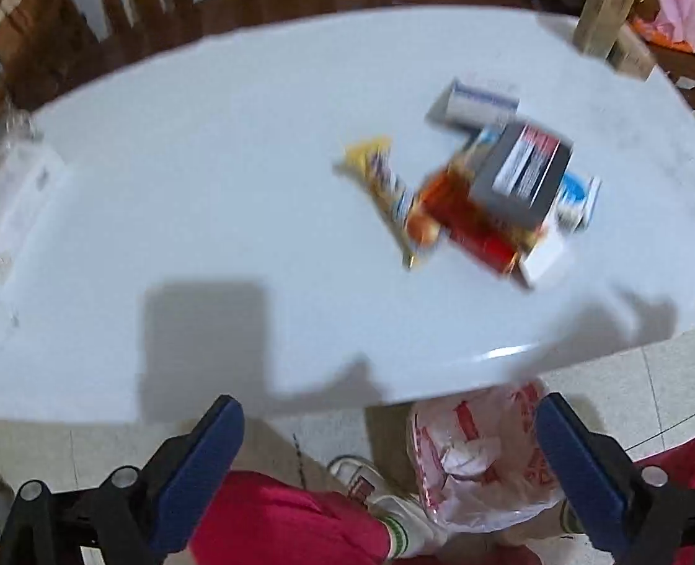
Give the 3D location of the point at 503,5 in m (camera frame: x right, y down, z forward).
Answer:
(0.411, -0.786, 0.793)

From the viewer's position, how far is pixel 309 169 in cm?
32.2

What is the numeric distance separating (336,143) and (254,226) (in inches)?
4.18

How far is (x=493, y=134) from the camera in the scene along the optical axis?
296mm

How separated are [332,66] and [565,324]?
1.155 ft

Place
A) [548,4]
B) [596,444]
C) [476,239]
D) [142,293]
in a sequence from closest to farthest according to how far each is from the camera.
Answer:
1. [596,444]
2. [476,239]
3. [142,293]
4. [548,4]

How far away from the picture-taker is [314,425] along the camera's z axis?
730 millimetres

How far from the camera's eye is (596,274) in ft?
0.856

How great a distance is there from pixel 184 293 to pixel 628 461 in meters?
0.303

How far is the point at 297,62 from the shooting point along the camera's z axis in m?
0.386

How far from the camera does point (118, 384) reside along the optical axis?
268mm

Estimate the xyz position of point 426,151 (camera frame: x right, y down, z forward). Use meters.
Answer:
(0.068, -0.117, 0.318)

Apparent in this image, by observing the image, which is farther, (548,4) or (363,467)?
(548,4)

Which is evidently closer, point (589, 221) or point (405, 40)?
point (589, 221)

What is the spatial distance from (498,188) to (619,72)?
0.370 metres

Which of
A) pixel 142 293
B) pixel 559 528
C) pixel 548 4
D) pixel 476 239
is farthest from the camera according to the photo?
pixel 548 4

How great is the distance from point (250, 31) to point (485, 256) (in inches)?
17.21

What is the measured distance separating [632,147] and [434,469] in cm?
60.2

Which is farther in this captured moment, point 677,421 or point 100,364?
point 677,421

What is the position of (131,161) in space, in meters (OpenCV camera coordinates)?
(-0.240, -0.132, 0.355)

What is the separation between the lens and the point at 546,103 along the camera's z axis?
0.333 m

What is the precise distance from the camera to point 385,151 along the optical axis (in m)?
0.287

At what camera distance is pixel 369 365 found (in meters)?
0.257
